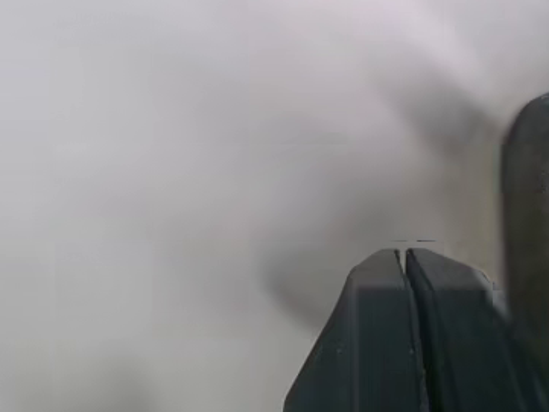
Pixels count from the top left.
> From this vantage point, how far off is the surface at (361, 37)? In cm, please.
24.6 cm
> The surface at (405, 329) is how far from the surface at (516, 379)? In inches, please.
0.5 in
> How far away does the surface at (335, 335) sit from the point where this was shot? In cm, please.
7.1 cm
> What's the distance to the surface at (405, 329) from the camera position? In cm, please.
6.8 cm
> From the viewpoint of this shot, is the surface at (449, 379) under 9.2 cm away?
yes
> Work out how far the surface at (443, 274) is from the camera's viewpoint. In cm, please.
7.6 cm
